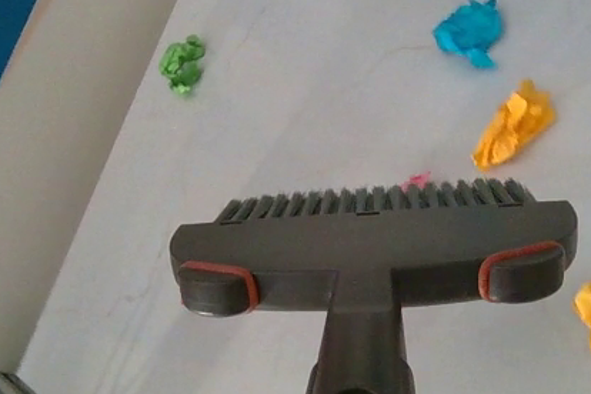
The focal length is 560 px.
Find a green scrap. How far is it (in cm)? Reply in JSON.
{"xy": [180, 66], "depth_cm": 63.1}
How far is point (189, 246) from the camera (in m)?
0.191
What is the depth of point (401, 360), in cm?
11.8
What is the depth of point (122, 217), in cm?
64.0
